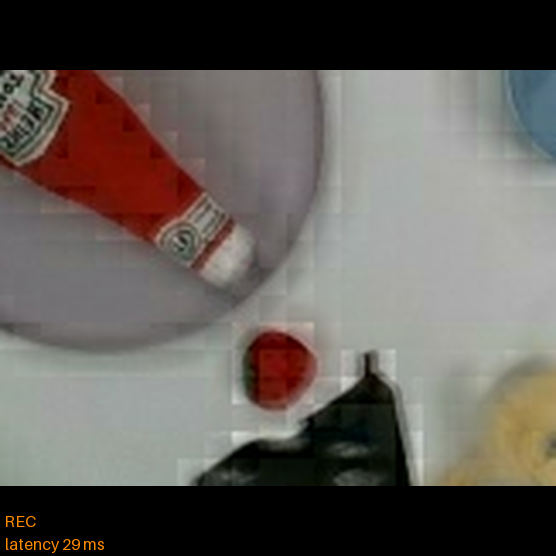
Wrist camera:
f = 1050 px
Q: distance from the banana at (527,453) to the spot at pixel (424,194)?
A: 6.2 inches
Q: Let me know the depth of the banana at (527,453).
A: 23.3 inches
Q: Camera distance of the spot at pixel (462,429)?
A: 23.4 inches
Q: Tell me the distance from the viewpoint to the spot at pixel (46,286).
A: 23.5 inches
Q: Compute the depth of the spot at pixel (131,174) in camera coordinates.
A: 21.5 inches
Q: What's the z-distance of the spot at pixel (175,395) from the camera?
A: 23.7 inches
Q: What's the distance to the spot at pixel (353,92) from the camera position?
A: 23.2 inches
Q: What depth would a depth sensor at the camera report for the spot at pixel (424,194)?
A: 23.2 inches
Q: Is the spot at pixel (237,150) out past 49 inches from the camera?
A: no
